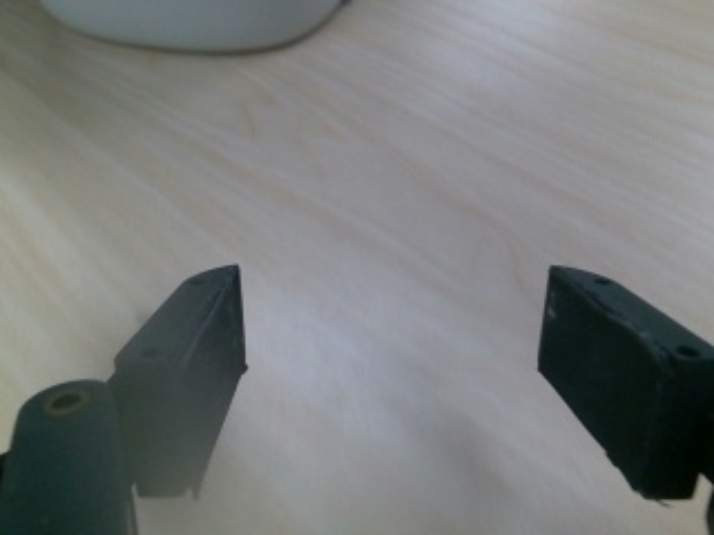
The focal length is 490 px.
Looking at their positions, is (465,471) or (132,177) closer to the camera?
(465,471)

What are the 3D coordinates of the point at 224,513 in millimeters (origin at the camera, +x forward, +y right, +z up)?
(135, -37, -69)

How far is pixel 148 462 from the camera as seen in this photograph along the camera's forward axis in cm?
6.9

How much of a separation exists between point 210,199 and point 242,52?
0.10m

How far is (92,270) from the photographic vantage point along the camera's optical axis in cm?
18.1

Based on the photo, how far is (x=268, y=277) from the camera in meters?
0.18

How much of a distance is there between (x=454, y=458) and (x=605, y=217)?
0.363ft

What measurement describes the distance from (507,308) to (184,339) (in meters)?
0.12

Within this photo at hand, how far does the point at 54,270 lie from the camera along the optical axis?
0.597 feet

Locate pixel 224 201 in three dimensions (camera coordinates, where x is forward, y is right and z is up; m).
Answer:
(0.199, -0.055, 0.027)

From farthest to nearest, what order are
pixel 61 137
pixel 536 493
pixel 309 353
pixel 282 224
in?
1. pixel 61 137
2. pixel 282 224
3. pixel 309 353
4. pixel 536 493

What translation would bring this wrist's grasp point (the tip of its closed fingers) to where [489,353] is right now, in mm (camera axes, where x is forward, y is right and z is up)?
(47, 36, -22)

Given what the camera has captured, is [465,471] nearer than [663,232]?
Yes

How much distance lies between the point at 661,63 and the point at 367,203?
16.8cm

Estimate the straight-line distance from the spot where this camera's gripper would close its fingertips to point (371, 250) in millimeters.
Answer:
71

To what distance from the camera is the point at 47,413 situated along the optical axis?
61mm

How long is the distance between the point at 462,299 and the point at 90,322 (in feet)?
0.43

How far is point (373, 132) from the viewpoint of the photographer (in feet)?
0.71

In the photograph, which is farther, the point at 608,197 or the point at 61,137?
the point at 61,137

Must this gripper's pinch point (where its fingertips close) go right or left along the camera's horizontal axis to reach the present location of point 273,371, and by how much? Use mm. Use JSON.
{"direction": "left", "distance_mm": 34}

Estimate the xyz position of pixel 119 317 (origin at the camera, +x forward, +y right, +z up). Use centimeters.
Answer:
(17.0, -8.4, -1.8)

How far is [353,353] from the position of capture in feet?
0.53

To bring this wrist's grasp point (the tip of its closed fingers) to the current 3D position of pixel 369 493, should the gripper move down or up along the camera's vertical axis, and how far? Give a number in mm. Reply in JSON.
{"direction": "down", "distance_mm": 58}

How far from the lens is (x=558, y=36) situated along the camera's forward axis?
252 millimetres

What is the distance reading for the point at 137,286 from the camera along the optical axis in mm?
177

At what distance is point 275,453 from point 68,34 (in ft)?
0.87

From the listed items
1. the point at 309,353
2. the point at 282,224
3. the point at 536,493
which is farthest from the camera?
the point at 282,224
